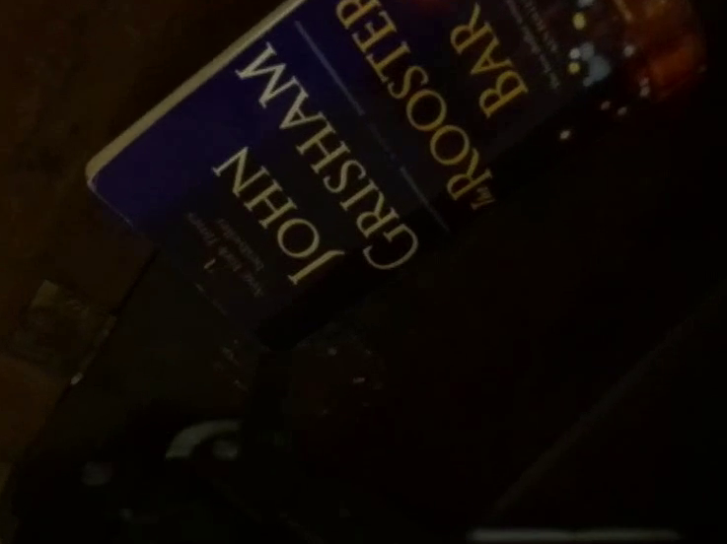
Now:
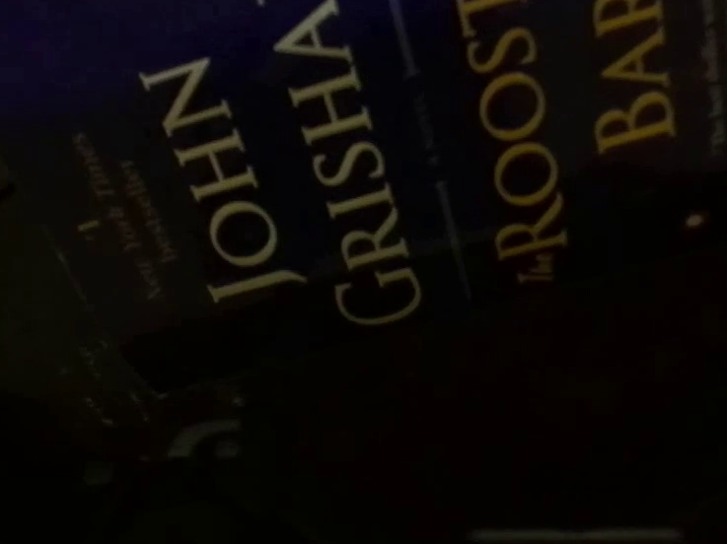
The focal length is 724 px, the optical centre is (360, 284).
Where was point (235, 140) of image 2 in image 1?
[275, 186]
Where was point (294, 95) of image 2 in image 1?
[300, 148]
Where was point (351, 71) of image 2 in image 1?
[327, 124]
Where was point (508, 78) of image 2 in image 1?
[417, 95]
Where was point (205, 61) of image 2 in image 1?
[245, 148]
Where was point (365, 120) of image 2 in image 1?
[344, 148]
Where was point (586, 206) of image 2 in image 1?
[494, 150]
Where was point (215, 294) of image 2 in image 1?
[294, 279]
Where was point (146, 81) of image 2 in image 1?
[216, 171]
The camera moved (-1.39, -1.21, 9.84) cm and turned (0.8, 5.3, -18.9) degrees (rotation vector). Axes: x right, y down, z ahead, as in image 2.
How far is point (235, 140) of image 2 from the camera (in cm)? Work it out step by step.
Match in image 1: (275, 186)
Lens distortion: small
Without the rotation = (275, 186) rotated by (-0.8, -5.3, 18.9) degrees = (243, 161)
Disparity in y = 161 - 140 = 21 px
Pixels from centre = 161 - 284 = -123 px
Depth = (focal length * move down - pixels from centre * move ahead) / disparity = (724 * (-1.21) - (-123) * 9.84) / 21 = (-876.04 - (-1210.32)) / 21 = 334.28 / 21 = 15.9 cm
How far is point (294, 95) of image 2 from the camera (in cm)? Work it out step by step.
Match in image 1: (300, 148)
Lens distortion: small
Without the rotation = (300, 148) rotated by (-0.8, -5.3, 18.9) degrees = (280, 134)
Disparity in y = 134 - 95 = 39 px
Pixels from centre = 134 - 284 = -150 px
Depth = (focal length * move down - pixels from centre * move ahead) / disparity = (724 * (-1.21) - (-150) * 9.84) / 39 = (-876.04 - (-1476)) / 39 = 599.96 / 39 = 15.4 cm
